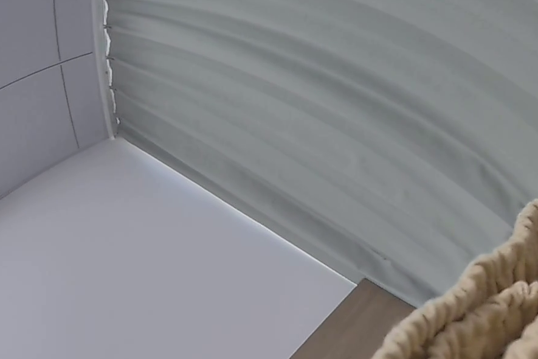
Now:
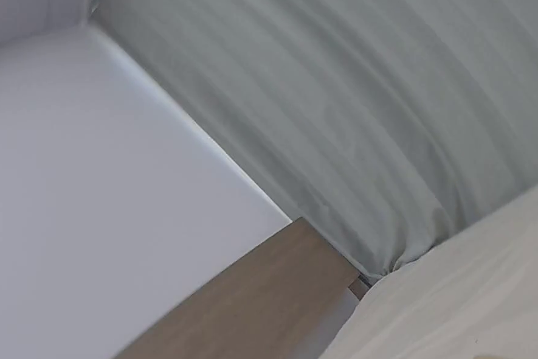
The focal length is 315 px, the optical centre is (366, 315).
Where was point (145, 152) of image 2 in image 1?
[195, 248]
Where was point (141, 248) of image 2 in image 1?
[207, 345]
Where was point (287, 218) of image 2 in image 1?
[351, 283]
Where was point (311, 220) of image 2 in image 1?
[375, 279]
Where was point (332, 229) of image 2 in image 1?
[400, 283]
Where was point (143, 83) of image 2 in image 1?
[181, 182]
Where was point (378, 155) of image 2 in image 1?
[428, 193]
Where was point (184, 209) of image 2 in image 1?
[244, 297]
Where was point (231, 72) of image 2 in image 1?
[258, 150]
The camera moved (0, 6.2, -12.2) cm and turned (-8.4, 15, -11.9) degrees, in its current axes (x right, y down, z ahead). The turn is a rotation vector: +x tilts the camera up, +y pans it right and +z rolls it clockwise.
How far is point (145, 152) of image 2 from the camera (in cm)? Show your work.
Same point in image 1: (195, 248)
Lens distortion: too large to triangulate
Depth ~ 114.0 cm
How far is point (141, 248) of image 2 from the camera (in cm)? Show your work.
Same point in image 1: (207, 345)
Lens distortion: too large to triangulate
Depth ~ 101.8 cm
